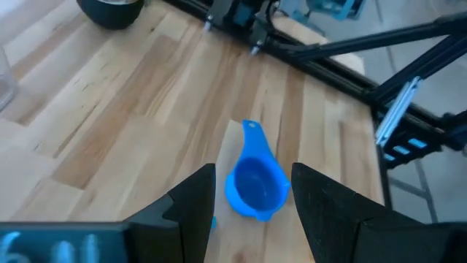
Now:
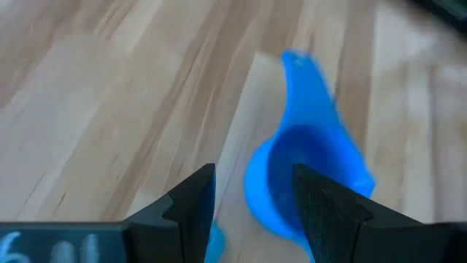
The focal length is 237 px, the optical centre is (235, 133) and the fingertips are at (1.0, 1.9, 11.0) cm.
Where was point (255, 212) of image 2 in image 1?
[231, 204]
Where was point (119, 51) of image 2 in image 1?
[158, 124]
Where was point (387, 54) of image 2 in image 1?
[311, 118]
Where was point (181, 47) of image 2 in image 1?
[188, 120]
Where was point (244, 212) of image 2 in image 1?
[225, 205]
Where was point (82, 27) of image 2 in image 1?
[140, 113]
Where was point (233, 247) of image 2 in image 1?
[219, 226]
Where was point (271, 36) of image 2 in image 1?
[238, 111]
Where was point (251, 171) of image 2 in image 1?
[228, 183]
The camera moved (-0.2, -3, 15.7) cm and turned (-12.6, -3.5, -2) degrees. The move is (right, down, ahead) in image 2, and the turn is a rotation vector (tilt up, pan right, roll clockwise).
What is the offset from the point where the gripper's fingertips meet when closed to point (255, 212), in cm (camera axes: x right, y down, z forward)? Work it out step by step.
Match in image 1: (231, 204)
Lens distortion: small
Corrected for the turn = (231, 204) rotated by (12.6, 3.5, 2) degrees = (244, 150)
Shift in y = 150 - 212 = -62 px
Pixels from centre = 150 - 133 = 17 px
Depth = (focal length * move down - pixels from centre * move ahead) / shift = (237 * (-3) - 17 * 15.7) / (-62) = (-711 - 266.9) / (-62) = -977.9 / (-62) = 15.8 cm
Right of the camera = (x - centre x) * depth / focal length = (255 - 235) * 15.8 / 237 = 1.3 cm
Down from the camera = (y - centre y) * depth / focal length = (212 - 133) * 15.8 / 237 = 5.3 cm
From the fingertips = (right, down, depth) - fingertips = (1.3, 5.3, 15.8) - (1.0, 1.9, 11.0) = (0.3, 3.4, 4.8) cm
Between the fingers? no
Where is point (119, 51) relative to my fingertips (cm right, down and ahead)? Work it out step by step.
Match in image 1: (158, 124)
Lens distortion: small
Corrected for the turn = (158, 124) rotated by (12.6, 3.5, 2) degrees = (173, 69)
Shift in x = 173 - 119 = 54 px
Pixels from centre = 173 - 235 = -62 px
Depth = (focal length * move right - pixels from centre * move ahead) / shift = (237 * (-0.2) - (-62) * 15.7) / 54 = (-47.4 - (-973.4)) / 54 = 926 / 54 = 17.1 cm
Right of the camera = (x - centre x) * depth / focal length = (119 - 235) * 17.1 / 237 = -8.4 cm
Down from the camera = (y - centre y) * depth / focal length = (51 - 133) * 17.1 / 237 = -5.9 cm
From the fingertips = (right, down, depth) - fingertips = (-8.4, -5.9, 17.1) - (1.0, 1.9, 11.0) = (-9.4, -7.8, 6.1) cm
Between the fingers? no
